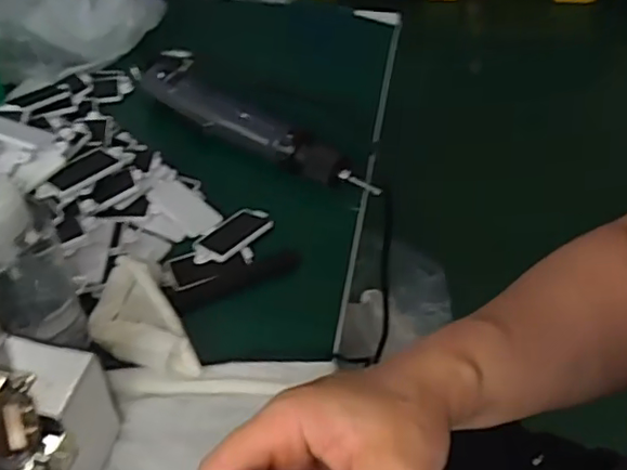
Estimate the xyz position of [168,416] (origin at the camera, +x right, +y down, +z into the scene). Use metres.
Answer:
(-0.091, 0.113, 0.398)

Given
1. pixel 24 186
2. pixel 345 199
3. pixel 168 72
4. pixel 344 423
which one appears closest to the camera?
pixel 344 423

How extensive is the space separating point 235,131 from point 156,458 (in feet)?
0.978

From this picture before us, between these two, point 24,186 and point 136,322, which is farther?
point 24,186

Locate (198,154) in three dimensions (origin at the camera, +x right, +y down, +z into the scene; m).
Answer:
(-0.101, -0.071, 0.561)

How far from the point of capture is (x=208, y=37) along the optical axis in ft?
2.583

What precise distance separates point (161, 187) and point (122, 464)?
22.9 centimetres

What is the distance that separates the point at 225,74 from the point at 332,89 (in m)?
0.145

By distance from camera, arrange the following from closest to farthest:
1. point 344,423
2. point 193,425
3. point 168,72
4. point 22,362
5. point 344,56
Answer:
point 344,423 → point 22,362 → point 193,425 → point 168,72 → point 344,56

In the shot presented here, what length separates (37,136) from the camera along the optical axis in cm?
49.2

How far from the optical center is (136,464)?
0.371 meters

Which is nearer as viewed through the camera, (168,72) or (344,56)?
(168,72)

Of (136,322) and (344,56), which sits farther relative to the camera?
(344,56)

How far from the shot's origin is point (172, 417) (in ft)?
1.302

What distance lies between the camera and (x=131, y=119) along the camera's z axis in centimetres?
61.7

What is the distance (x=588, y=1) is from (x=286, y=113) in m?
1.801

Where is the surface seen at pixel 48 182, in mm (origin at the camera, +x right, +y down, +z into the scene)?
(-202, -40, 480)

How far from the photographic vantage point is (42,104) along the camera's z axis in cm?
59.0

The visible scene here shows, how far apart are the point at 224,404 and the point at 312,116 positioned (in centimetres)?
57.9

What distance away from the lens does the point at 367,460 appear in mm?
254

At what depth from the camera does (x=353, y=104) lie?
0.893 meters

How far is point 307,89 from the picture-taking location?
2.842 feet

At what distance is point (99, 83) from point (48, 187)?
203 mm
